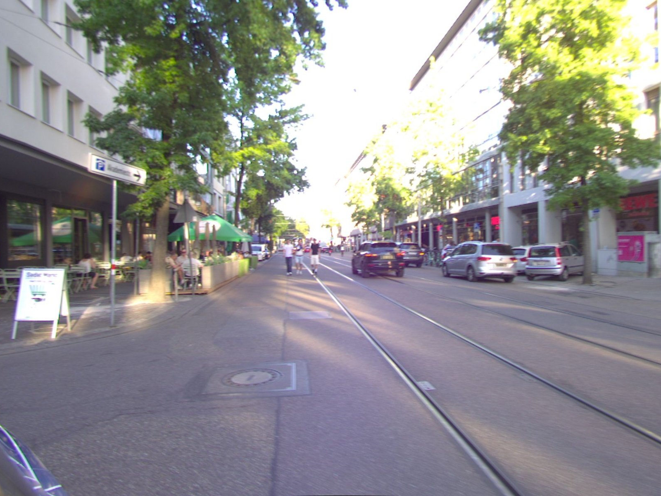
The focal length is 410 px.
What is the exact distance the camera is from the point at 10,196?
12658 mm

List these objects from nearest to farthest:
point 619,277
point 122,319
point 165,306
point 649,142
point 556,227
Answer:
point 122,319 < point 165,306 < point 649,142 < point 619,277 < point 556,227

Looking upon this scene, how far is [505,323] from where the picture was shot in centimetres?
802

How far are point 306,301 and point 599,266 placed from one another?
14.2 m

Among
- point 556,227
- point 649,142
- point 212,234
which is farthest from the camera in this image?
point 556,227

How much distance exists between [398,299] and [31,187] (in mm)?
12076

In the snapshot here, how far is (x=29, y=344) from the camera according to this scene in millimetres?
7057

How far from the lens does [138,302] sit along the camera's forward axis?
12.2m

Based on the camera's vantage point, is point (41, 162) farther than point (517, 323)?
Yes

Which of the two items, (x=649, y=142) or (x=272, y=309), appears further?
(x=649, y=142)

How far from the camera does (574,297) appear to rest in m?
11.8

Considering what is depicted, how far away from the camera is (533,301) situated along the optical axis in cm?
1089

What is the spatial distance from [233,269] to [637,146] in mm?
17436

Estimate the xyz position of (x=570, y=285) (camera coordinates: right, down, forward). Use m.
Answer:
(9.41, 1.44, 15.83)

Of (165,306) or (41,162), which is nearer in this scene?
(41,162)

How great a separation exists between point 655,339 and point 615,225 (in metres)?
15.7

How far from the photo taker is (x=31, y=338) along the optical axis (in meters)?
7.56

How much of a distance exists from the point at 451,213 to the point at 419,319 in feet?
98.1

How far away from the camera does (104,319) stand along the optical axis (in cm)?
939

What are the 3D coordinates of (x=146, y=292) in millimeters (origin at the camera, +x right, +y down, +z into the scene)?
(-5294, 1264, 12134)

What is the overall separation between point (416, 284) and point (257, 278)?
904 centimetres

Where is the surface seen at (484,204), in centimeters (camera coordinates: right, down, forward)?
(1156, -315, 3040)

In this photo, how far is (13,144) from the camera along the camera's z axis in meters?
8.99
